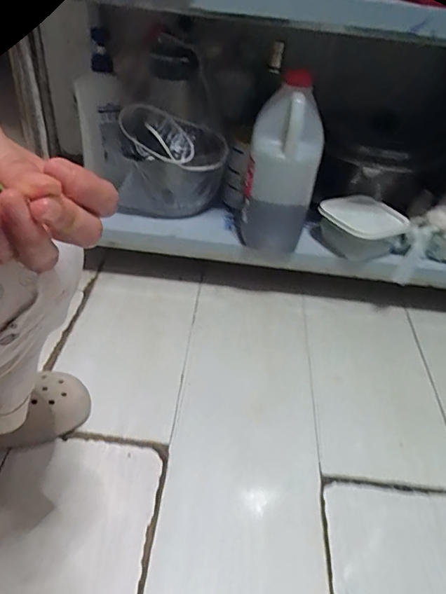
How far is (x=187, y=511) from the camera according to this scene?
1.755 ft

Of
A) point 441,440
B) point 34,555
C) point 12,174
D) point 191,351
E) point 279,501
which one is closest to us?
point 12,174

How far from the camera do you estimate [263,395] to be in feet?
2.182

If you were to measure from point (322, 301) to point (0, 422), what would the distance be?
22.19 inches

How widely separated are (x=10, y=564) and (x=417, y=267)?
0.719 m

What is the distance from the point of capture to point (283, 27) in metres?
0.732

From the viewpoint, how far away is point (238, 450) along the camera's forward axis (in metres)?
0.600

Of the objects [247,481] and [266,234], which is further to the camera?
[266,234]

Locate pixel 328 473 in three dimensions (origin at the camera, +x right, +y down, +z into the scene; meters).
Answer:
(0.136, 0.229, 0.568)

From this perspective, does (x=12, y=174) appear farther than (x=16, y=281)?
No

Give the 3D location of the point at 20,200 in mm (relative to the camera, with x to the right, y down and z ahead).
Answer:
(-76, -36, 166)

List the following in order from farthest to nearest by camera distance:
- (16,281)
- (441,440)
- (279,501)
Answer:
1. (441,440)
2. (279,501)
3. (16,281)

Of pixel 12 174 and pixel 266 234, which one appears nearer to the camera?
pixel 12 174

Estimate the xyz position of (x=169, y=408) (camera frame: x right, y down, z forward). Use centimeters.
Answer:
(-7.9, 16.4, 64.9)

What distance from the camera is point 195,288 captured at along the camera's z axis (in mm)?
814

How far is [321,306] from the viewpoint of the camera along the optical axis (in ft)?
2.652

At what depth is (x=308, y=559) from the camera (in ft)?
1.596

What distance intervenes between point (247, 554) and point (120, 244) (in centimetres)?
49.4

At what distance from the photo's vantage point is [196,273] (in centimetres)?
79.4

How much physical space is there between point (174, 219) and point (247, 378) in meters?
0.294

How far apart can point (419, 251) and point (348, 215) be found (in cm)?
14.4

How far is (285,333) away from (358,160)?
0.323 m

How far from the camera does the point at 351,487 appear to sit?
554 mm
